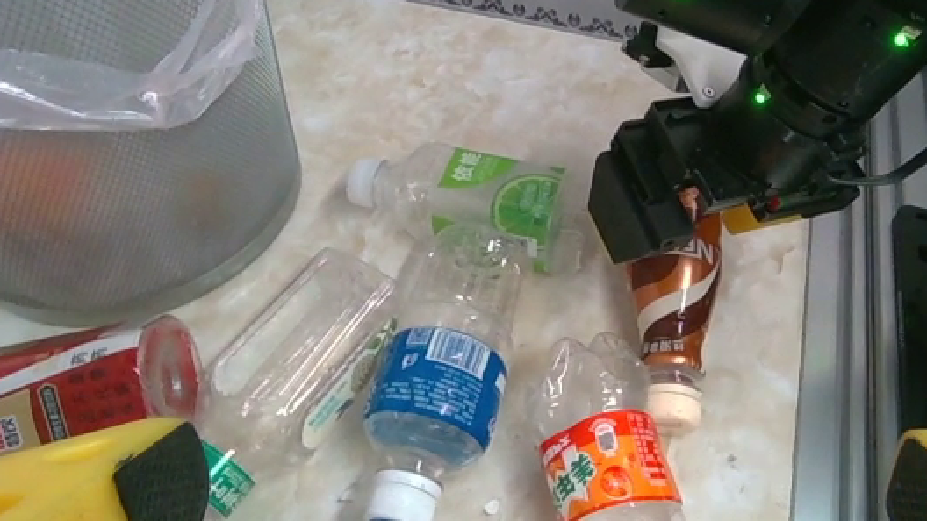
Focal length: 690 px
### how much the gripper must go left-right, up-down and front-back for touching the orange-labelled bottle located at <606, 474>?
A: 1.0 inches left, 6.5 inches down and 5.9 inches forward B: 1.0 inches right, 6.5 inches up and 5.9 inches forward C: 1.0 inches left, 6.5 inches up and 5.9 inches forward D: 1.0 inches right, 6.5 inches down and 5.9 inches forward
D

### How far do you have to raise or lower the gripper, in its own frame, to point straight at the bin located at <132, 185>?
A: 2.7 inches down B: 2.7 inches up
A

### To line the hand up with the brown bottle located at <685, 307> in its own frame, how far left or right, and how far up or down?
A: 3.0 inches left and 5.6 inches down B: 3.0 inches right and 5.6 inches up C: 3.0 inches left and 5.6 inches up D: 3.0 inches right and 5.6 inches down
D

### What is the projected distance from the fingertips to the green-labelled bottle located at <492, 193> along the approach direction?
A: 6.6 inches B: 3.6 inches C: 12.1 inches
C

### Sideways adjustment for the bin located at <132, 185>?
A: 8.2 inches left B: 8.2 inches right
A

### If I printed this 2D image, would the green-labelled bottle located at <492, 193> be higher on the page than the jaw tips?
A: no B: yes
B

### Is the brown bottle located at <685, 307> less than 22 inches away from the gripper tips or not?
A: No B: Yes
B

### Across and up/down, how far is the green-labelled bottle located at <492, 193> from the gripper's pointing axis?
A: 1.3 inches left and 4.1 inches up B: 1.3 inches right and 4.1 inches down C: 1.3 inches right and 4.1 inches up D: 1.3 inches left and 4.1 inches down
D

